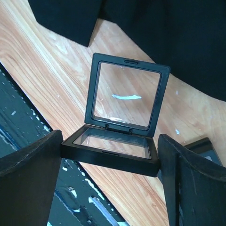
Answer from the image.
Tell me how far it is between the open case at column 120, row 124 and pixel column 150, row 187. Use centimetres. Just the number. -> 12.0
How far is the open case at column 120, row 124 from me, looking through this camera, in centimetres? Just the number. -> 19.8
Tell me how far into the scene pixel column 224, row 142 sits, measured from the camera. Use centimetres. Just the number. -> 22.3
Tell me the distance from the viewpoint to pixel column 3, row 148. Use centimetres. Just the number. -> 30.1
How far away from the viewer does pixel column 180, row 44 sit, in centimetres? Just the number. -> 17.3
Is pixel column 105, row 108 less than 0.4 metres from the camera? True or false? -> True
